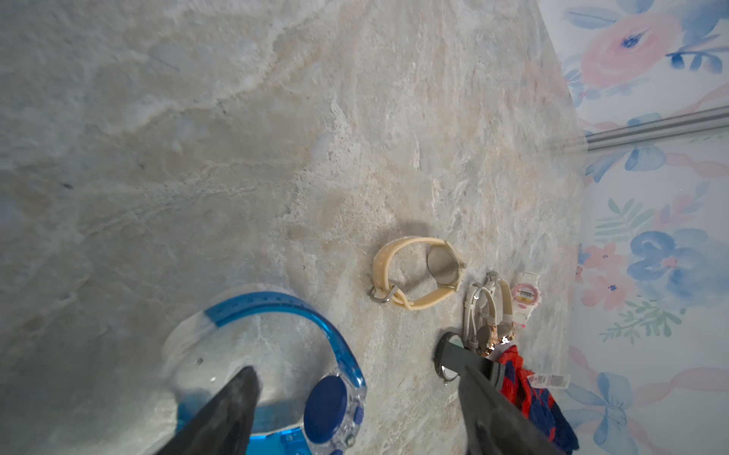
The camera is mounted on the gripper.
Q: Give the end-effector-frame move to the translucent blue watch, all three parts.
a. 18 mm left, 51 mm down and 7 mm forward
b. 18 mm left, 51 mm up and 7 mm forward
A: a. 18 mm left, 51 mm down and 7 mm forward
